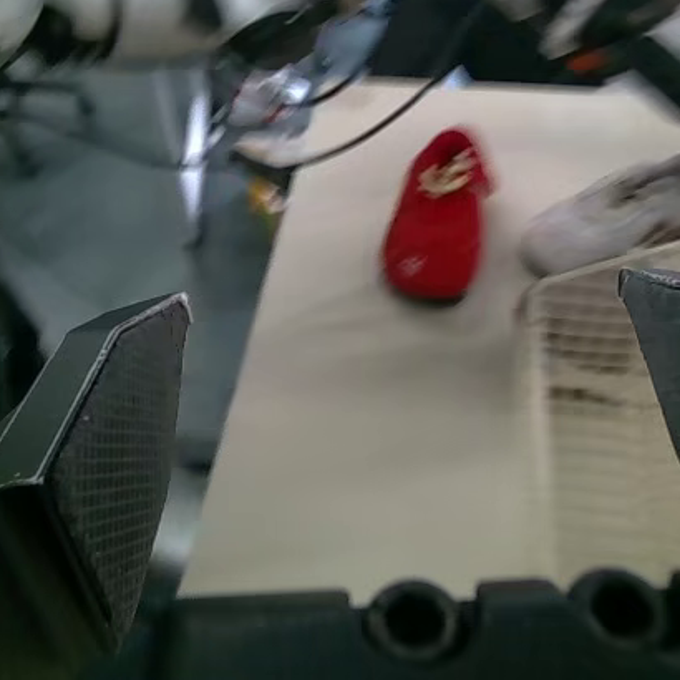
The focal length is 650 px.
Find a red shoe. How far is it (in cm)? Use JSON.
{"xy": [433, 244], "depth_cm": 46.6}
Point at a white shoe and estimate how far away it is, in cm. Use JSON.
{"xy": [647, 206], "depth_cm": 46.7}
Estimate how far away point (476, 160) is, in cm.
49.2
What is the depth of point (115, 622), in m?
0.069
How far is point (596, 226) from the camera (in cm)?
47.2
